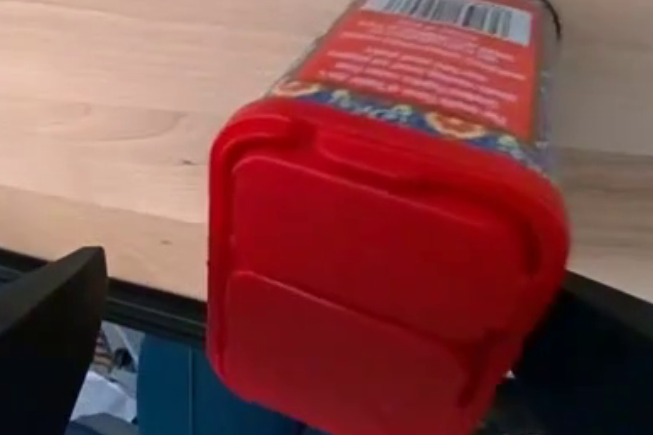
<question>The red box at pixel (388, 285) sideways from the fingers: how far (cm)?</question>
<answer>Right: 0.8 cm</answer>
